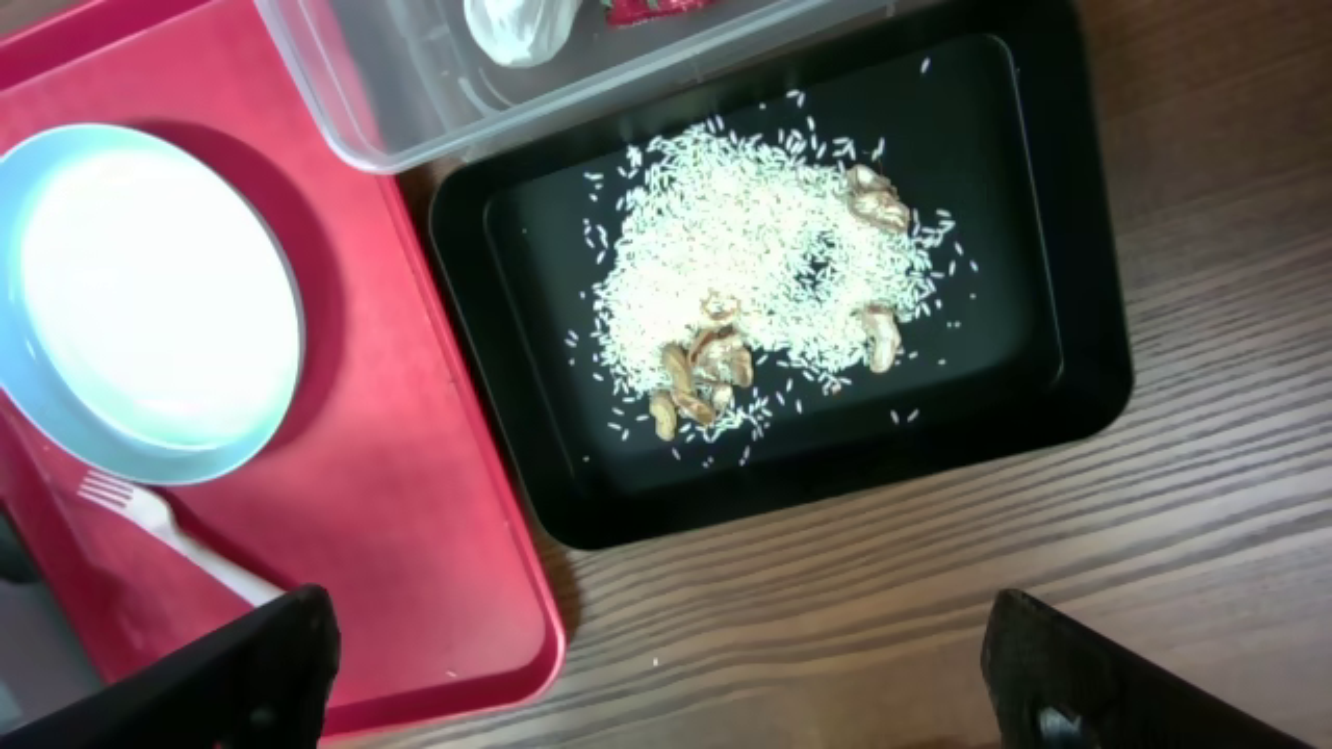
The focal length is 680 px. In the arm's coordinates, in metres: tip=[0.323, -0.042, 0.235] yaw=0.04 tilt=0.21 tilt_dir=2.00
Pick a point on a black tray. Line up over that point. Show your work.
Black tray: pixel (987, 123)
Spot straight below the gripper: (700, 329)
Gap right in the picture ≈ 0.123 m
Gap up in the picture ≈ 0.095 m
Picture right, in the arm's axes = (cos(yaw), sin(yaw)) = (cos(0.04), sin(0.04)) = (0.999, 0.040)
Picture up, in the arm's axes = (-sin(yaw), cos(yaw)) = (-0.040, 0.999)
Move = gap right × picture right + gap up × picture up = 0.123 × (0.999, 0.040) + 0.095 × (-0.040, 0.999) = (0.119, 0.100) m
New position = tip + move = (0.323, -0.042) + (0.119, 0.100) = (0.442, 0.058) m
Distance to move = √(0.119² + 0.100²) = 0.155 m
Lined up already (within 0.02 m)? 0.155 ≥ 0.02, so no
